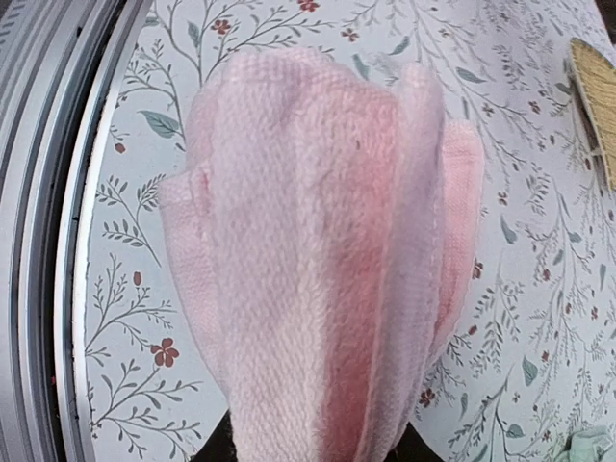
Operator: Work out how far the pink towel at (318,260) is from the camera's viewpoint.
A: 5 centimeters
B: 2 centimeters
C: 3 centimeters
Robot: A
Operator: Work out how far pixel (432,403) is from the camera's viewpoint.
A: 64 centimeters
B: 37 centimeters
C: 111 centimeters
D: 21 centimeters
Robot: D
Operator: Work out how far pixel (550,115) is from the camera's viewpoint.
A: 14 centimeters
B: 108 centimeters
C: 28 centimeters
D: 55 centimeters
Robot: C
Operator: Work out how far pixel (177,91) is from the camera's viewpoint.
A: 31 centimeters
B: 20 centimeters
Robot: B
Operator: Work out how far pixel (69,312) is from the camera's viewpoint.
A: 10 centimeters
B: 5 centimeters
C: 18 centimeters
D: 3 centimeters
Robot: C
